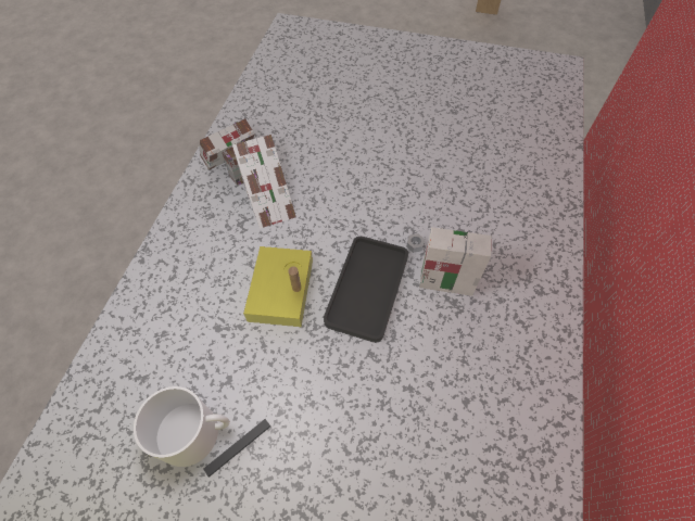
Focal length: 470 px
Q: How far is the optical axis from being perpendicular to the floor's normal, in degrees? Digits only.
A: 58
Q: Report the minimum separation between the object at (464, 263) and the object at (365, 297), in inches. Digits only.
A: 1.2
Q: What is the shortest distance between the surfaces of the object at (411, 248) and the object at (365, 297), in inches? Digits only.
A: 0.5
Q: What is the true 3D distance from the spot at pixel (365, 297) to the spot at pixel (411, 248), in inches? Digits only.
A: 5.6
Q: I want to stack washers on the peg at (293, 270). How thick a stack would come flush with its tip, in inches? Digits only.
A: 2.4
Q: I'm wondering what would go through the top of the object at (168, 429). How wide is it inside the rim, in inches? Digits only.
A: 3.7
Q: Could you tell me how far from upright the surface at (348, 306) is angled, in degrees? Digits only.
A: 90
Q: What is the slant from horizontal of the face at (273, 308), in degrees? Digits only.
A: 0
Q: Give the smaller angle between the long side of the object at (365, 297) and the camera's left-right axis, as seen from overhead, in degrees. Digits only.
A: 72
